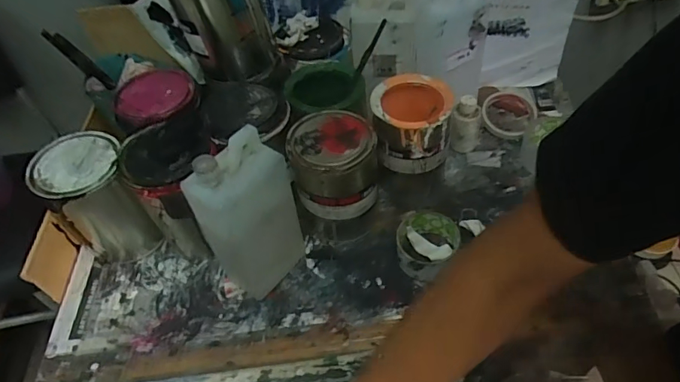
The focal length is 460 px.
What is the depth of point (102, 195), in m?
0.56
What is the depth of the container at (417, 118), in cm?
64.0
